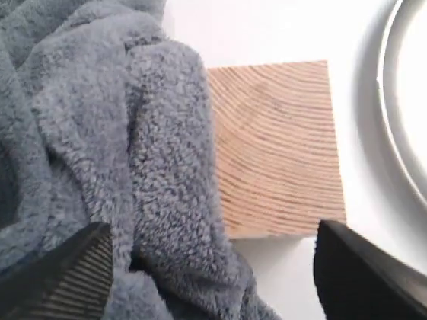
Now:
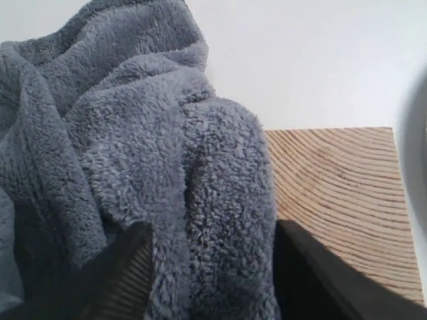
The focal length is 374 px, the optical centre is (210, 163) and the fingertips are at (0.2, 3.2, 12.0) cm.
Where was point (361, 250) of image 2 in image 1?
[292, 176]
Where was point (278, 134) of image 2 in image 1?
[221, 71]
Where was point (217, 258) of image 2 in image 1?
[156, 188]
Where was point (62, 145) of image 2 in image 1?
[10, 87]
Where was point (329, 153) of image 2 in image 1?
[267, 88]
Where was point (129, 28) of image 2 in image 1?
out of view
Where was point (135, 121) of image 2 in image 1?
[79, 61]
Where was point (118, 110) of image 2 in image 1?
[67, 54]
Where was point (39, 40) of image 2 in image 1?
out of view
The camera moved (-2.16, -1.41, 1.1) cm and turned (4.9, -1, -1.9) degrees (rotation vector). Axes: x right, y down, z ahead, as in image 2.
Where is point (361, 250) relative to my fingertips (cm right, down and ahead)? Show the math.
Same point in image 1: (292, 176)
Lens distortion: small
With the camera's turn undone = (292, 176) rotated by (-4.9, 1, 1.9) degrees = (298, 211)
Parallax in x = 298 − 361 = -63 px
Pixels from centre = 298 − 210 = 88 px
Depth = (focal length × move right − pixels from centre × move ahead) / parallax = (374 × (-2.16) − 88 × 1.1) / (-63) = (-807.84 − 96.8) / (-63) = -904.64 / (-63) = 14.4 cm
Right of the camera = (x − centre x) × depth / focal length = (361 − 210) × 14.4 / 374 = 5.8 cm
Down from the camera = (y − centre y) × depth / focal length = (250 − 163) × 14.4 / 374 = 3.3 cm
Offset = (right, down, depth) − fingertips = (5.8, 3.3, 14.4) − (0.2, 3.2, 12.0) = (5.6, 0.1, 2.4) cm
Between the fingers? no
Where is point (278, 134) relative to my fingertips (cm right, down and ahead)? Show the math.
Same point in image 1: (221, 71)
Lens distortion: small
With the camera's turn undone = (221, 71) rotated by (-4.9, 1, 1.9) degrees = (230, 105)
Parallax in x = 230 − 278 = -48 px
Pixels from centre = 230 − 210 = 20 px
Depth = (focal length × move right − pixels from centre × move ahead) / parallax = (374 × (-2.16) − 20 × 1.1) / (-48) = (-807.84 − 22) / (-48) = -829.84 / (-48) = 17.3 cm
Right of the camera = (x − centre x) × depth / focal length = (278 − 210) × 17.3 / 374 = 3.1 cm
Down from the camera = (y − centre y) × depth / focal length = (134 − 163) × 17.3 / 374 = -1.3 cm
Offset = (right, down, depth) − fingertips = (3.1, -1.3, 17.3) − (0.2, 3.2, 12.0) = (2.9, -4.5, 5.3) cm
Between the fingers? no
